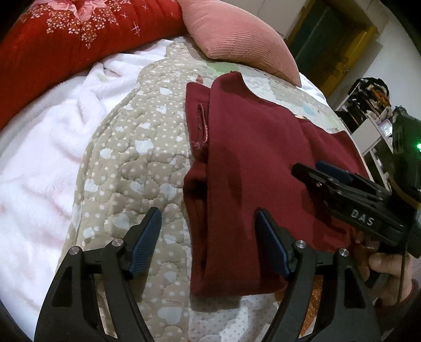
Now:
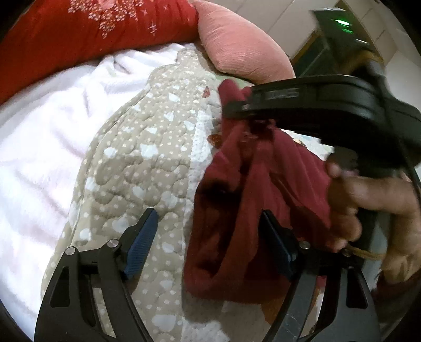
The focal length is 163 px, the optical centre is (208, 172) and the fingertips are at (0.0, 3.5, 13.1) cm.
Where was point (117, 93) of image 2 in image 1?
[109, 97]
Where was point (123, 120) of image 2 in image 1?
[116, 121]
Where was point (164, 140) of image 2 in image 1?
[159, 134]
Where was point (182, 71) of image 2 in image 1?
[172, 64]
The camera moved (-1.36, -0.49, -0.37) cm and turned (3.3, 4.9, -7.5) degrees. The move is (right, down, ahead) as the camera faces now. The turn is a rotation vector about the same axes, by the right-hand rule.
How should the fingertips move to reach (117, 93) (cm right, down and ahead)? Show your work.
Same point in image 1: (109, 97)
Lens distortion: too large to triangulate
Depth by eye ≈ 15.7 cm
Right of the camera ≈ -11.0 cm
Down from the camera ≈ -9.6 cm
Offset = (right, down, depth) - fingertips = (-11.0, -9.6, 15.7) - (0.0, 3.5, 13.1) = (-11.0, -13.1, 2.6) cm
If I closed now, would that point be between the fingertips? no
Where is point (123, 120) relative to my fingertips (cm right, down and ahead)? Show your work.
Same point in image 1: (116, 121)
Lens distortion: too large to triangulate
Depth by eye ≈ 13.2 cm
Right of the camera ≈ -7.9 cm
Down from the camera ≈ -4.8 cm
Offset = (right, down, depth) - fingertips = (-7.9, -4.8, 13.2) - (0.0, 3.5, 13.1) = (-7.9, -8.3, 0.1) cm
If I closed now, would that point be between the fingertips? no
